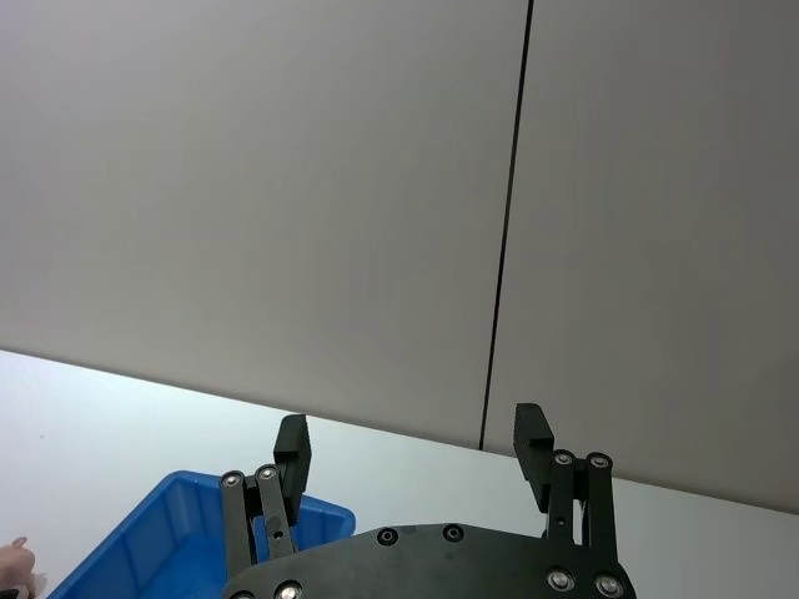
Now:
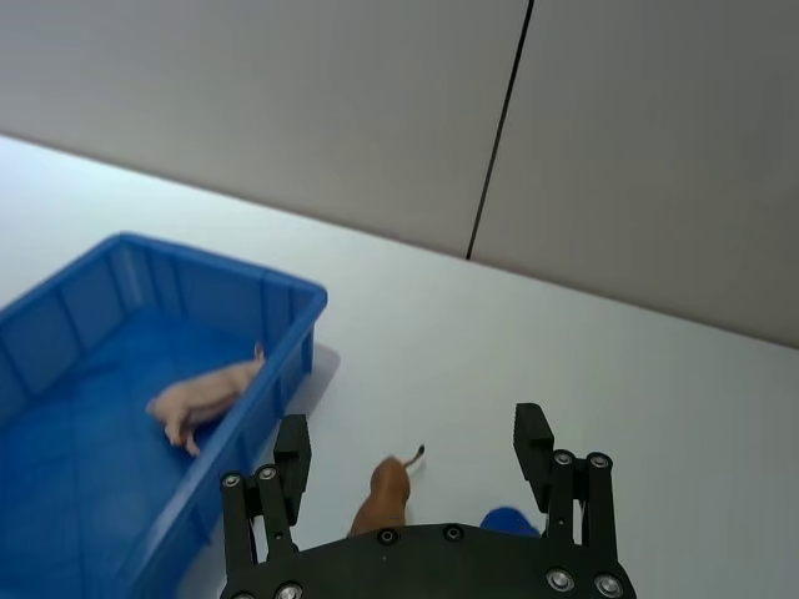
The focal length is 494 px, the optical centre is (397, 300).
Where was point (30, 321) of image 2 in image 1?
[99, 572]
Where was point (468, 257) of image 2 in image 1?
[481, 448]
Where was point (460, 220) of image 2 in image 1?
[470, 415]
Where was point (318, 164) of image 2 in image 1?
[341, 375]
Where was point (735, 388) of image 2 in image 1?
[761, 575]
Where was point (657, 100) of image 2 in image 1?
[622, 312]
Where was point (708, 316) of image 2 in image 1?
[719, 490]
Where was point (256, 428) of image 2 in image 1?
out of view
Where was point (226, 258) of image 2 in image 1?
hidden
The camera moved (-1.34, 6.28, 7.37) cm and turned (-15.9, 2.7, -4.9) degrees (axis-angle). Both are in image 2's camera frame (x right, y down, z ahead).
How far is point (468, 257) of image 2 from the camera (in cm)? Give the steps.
Same point in image 1: (481, 448)
Lens distortion: small
Corrected for the turn = (481, 448) rotated by (15.9, -2.7, 4.9) degrees = (447, 312)
Parallax in y = 312 − 257 = 55 px
Pixels from centre = 312 − 300 = 12 px
Depth = (focal length × move down − pixels from centre × move ahead) ÷ parallax = (494 × 6.28 − 12 × 7.37) ÷ 55 = (3102.32 − 88.44) ÷ 55 = 3013.88 ÷ 55 = 54.8 cm
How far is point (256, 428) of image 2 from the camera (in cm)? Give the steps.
Same point in image 1: out of view, so can't triangulate
Depth by eye ≈ 30.2 cm
